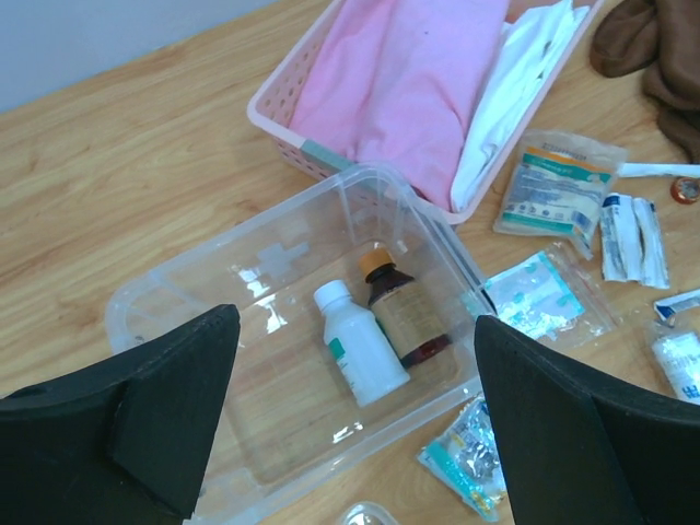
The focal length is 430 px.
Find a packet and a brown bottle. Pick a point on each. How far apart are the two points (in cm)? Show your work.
Packet: pixel (564, 174), depth ≈ 39.7 cm
Brown bottle: pixel (417, 334), depth ≈ 32.9 cm
Gap across the image ≈ 20.3 cm
Depth gap = 39.7 - 32.9 = 6.8 cm
Straight-line distance = √(gap across the image² + depth gap²) = √(20.3² + 6.8²) = 21.4 cm
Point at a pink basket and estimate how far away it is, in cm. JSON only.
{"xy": [270, 106], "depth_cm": 38.0}
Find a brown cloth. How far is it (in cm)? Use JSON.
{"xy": [652, 35], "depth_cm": 43.3}
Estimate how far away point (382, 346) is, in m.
0.333
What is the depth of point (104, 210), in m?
0.433
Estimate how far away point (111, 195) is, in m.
0.439
